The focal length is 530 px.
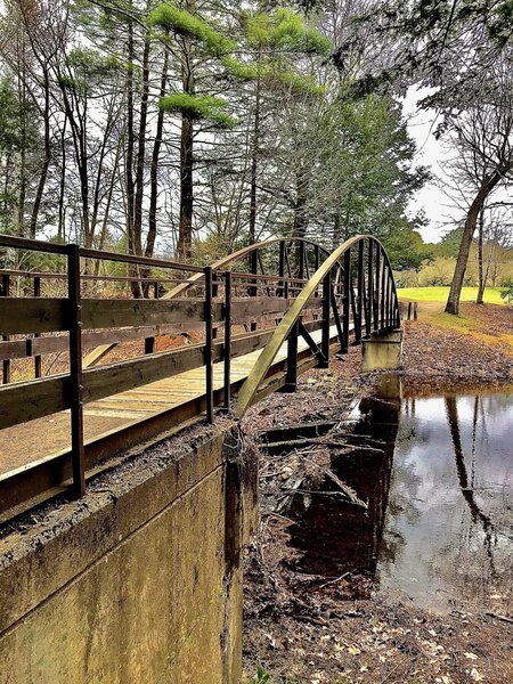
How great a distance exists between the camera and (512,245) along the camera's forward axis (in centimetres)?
4172

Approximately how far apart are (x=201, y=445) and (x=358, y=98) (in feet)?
20.3

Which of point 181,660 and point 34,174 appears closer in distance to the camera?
point 181,660

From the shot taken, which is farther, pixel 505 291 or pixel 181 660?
pixel 505 291

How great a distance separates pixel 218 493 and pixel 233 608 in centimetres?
99

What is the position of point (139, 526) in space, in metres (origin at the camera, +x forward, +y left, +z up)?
(2.61, 0.58, -0.91)

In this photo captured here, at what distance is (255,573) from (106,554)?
4.36 meters

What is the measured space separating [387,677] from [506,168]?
85.1ft

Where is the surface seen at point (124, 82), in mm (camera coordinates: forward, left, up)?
(16641, 4167, 8208)

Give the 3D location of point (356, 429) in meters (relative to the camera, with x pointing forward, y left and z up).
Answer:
(12.34, -2.34, -2.05)

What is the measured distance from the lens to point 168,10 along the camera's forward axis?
12.5 metres

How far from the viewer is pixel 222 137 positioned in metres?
16.9

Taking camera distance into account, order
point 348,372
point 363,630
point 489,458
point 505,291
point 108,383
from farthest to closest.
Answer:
point 505,291 > point 348,372 > point 489,458 > point 363,630 > point 108,383

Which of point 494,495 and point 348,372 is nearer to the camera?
point 494,495

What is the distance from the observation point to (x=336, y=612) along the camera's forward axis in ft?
18.2

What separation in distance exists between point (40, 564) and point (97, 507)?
1.26ft

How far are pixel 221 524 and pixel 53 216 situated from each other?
16178mm

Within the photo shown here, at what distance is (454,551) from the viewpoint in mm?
6977

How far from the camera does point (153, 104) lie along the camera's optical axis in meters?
16.3

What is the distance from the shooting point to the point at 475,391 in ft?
55.1

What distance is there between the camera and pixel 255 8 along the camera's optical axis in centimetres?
1590

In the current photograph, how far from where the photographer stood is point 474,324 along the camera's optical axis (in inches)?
1043

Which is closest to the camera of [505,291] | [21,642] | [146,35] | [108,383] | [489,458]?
[21,642]
